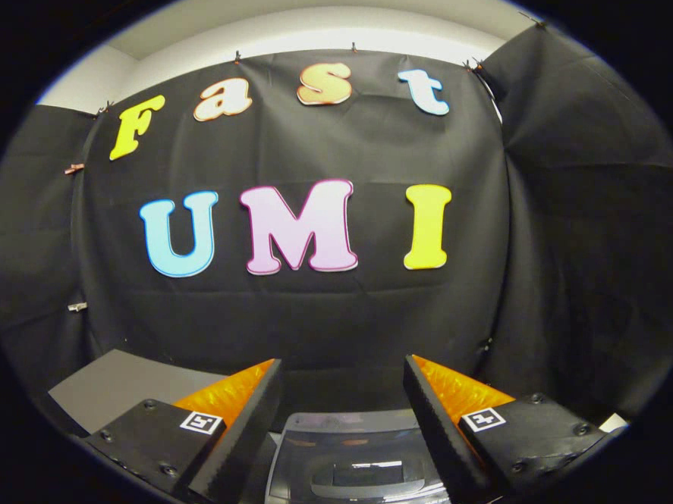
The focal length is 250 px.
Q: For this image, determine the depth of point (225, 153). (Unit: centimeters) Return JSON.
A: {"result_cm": 71.4}
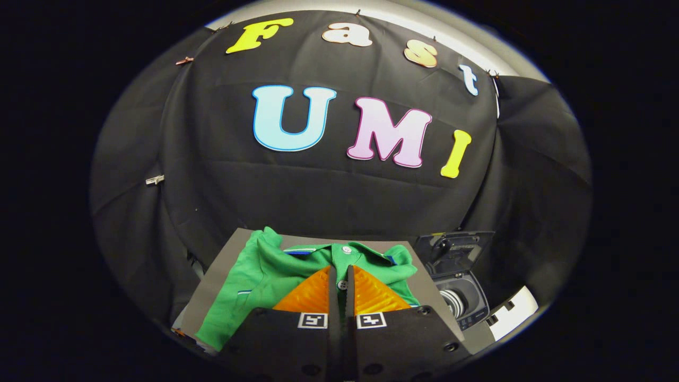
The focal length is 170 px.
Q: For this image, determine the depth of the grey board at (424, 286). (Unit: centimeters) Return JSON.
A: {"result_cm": 22.0}
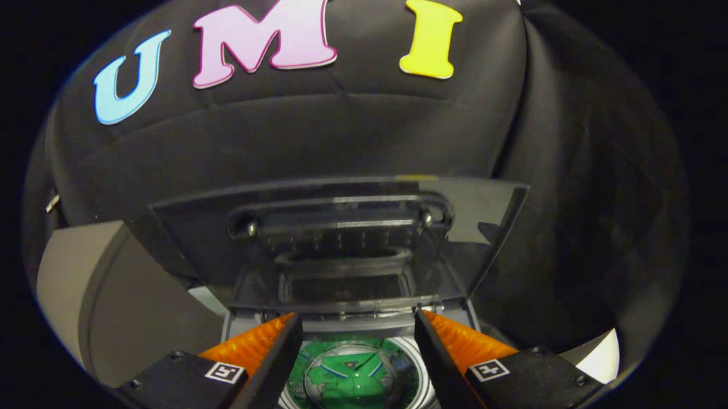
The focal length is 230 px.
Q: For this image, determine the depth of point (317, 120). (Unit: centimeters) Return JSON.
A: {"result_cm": 52.7}
